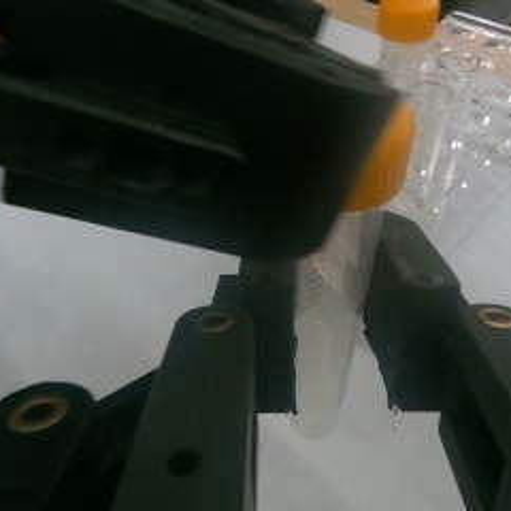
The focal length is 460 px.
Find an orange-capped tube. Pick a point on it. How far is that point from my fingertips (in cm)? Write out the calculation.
Where the fingertips would meet: pixel (332, 282), depth ≈ 11.2 cm
Orange-capped tube: pixel (414, 24), depth ≈ 15.8 cm
Ahead = object depth − fingertip depth = 15.8 − 11.2 = 4.6 cm
Right of the fingertips ≈ 3.2 cm
Down from the fingertips ≈ -8.6 cm
Straight-line distance = √(ahead² + right² + down²) = √(4.6² + 3.2² + (-8.6)²) = 10.3 cm
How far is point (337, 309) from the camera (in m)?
0.093
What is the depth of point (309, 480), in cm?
17.2
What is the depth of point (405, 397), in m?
0.084
